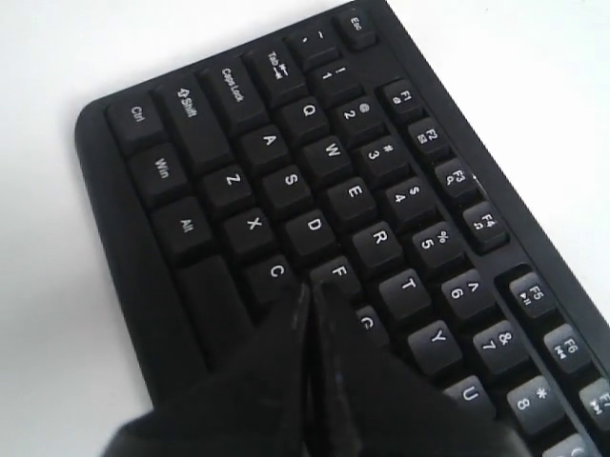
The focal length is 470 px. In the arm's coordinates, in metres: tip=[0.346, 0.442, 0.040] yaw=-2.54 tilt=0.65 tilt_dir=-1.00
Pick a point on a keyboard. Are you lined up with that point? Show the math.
Keyboard: at (287, 181)
Where the gripper would land if it went straight down: (303, 343)
Error right in the picture ≈ -0.006 m
Error up in the picture ≈ 0.056 m
Picture right, in the arm's axes = (cos(yaw), sin(yaw)) = (cos(-2.54), sin(-2.54)) = (-0.824, -0.566)
Picture up, in the arm's axes = (-sin(yaw), cos(yaw)) = (0.566, -0.824)
Move = error right × picture right + error up × picture up = -0.006 × (-0.824, -0.566) + 0.056 × (0.566, -0.824) = (0.037, -0.043) m
Target = tip + move = (0.346, 0.442) + (0.037, -0.043) = (0.383, 0.399) m
Distance to move = √(0.037² + (-0.043)²) = 0.057 m
Lined up (within 0.02 m)? 0.057 ≥ 0.02, so no
